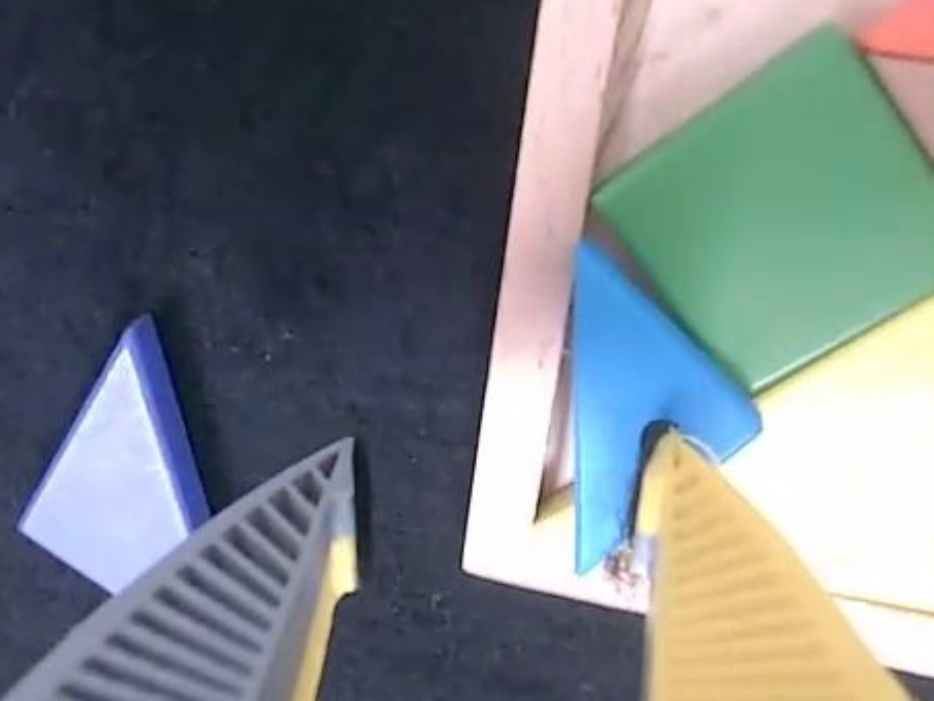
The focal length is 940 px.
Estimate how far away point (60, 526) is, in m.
0.162
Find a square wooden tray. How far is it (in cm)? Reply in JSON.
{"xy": [526, 238], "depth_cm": 13.2}
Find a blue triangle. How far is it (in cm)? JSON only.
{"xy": [625, 382], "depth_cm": 12.6}
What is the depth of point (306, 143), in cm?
13.8
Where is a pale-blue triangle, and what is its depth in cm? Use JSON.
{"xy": [120, 460], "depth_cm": 15.5}
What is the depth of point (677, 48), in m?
0.121
